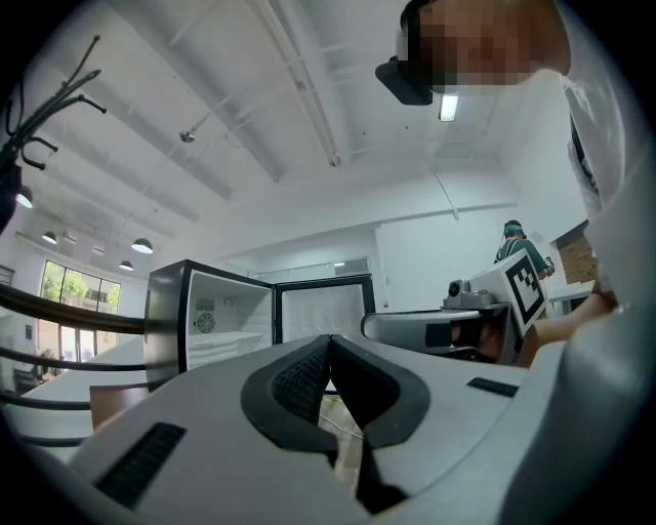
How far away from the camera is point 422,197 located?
2.666 metres

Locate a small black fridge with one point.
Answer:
(162,318)

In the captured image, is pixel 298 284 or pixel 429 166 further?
pixel 429 166

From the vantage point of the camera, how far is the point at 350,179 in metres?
3.190

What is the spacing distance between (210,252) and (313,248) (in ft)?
10.050

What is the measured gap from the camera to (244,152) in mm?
2641

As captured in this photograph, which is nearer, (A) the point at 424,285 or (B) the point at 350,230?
(A) the point at 424,285

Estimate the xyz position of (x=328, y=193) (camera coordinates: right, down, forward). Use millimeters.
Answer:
(-26, -1522, 3234)

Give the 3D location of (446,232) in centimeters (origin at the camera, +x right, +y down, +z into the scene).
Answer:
(216.2, -56.2, 245.6)

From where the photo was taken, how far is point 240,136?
2.193m

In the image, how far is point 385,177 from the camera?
2.989 meters

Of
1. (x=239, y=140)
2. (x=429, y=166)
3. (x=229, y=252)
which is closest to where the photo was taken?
(x=239, y=140)

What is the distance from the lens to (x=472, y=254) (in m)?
2.229

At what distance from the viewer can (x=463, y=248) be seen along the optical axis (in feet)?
7.546

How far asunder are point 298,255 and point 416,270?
2.565 metres

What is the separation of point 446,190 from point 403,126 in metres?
1.589

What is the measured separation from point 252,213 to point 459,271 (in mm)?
4735

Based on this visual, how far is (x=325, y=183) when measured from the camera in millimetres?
3325
